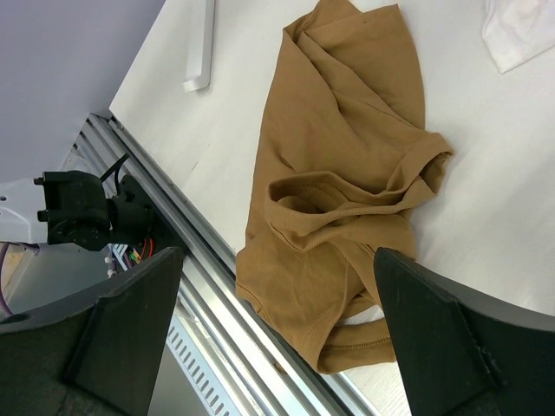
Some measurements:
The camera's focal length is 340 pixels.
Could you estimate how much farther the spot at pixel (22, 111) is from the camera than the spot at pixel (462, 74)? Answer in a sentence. The spot at pixel (22, 111) is 284 millimeters farther back.
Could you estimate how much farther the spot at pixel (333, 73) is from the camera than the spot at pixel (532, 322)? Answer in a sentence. The spot at pixel (333, 73) is 286 millimeters farther back.
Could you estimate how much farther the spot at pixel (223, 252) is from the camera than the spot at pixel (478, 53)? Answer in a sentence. The spot at pixel (223, 252) is 131 millimeters farther back.
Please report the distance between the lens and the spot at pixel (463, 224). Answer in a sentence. It's roughly 291 millimeters from the lens.
